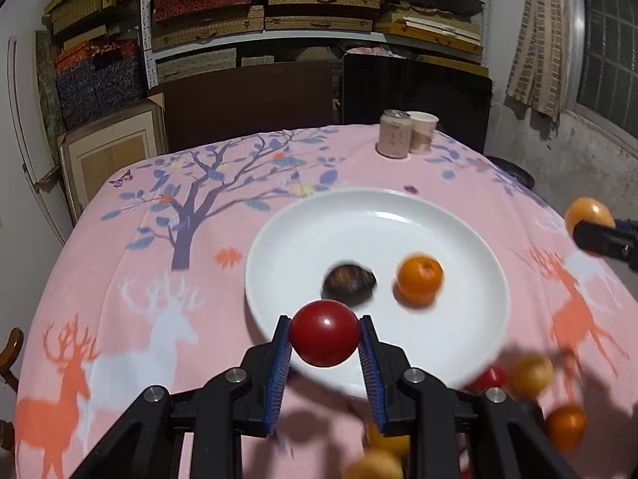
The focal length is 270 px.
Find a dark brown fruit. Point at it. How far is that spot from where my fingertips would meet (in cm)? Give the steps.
Where the fingertips would meet: pixel (323, 328), depth ≈ 13.1 cm
Dark brown fruit: pixel (349, 279), depth ≈ 23.9 cm
Forward = object depth - fingertip depth = 23.9 - 13.1 = 10.8 cm
Right of the fingertips ≈ 2.2 cm
Down from the fingertips ≈ -1.5 cm
Straight-line distance = √(forward² + right² + down²) = √(10.8² + 2.2² + (-1.5)²) = 11.1 cm
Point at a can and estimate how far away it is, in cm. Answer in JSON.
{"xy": [393, 134], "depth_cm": 48.0}
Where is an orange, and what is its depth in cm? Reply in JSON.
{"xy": [419, 278], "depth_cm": 22.9}
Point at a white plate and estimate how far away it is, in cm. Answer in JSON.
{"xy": [461, 240], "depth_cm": 29.3}
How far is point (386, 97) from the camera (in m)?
1.18
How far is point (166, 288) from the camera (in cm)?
25.9
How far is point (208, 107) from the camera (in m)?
1.06
